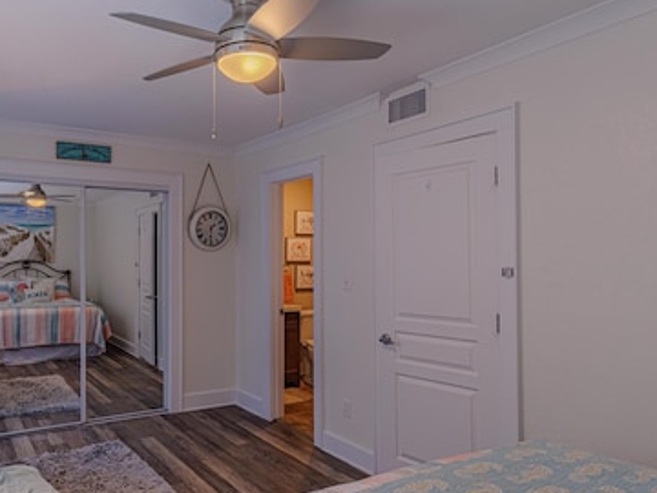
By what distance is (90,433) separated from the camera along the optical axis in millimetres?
3907

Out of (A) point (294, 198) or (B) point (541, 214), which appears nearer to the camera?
(B) point (541, 214)

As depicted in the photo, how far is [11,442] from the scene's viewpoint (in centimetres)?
361

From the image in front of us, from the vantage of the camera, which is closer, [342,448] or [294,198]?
[342,448]

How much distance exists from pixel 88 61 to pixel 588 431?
9.83 feet

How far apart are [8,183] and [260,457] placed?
2840 mm

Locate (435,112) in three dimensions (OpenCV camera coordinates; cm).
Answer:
(58, -76, 321)

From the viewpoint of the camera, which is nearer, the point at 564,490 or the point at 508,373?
the point at 564,490

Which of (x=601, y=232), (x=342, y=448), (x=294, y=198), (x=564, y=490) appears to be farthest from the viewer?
(x=294, y=198)

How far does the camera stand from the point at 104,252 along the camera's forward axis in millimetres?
4605

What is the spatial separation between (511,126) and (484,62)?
0.39 m

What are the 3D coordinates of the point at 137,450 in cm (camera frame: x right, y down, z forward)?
(-138, 147, 364)

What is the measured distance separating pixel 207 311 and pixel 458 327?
251 cm

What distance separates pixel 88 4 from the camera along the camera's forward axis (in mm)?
2116

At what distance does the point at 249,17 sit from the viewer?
1.89m

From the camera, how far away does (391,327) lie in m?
3.42

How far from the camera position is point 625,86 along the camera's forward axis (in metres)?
2.47

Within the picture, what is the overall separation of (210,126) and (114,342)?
2285 millimetres

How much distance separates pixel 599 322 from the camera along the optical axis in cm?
252

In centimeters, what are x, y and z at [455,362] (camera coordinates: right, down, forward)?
(67, 64, 307)

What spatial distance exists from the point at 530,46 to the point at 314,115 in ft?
5.25

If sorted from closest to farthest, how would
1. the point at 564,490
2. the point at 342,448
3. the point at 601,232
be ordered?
the point at 564,490
the point at 601,232
the point at 342,448

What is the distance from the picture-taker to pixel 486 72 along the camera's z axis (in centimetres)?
297
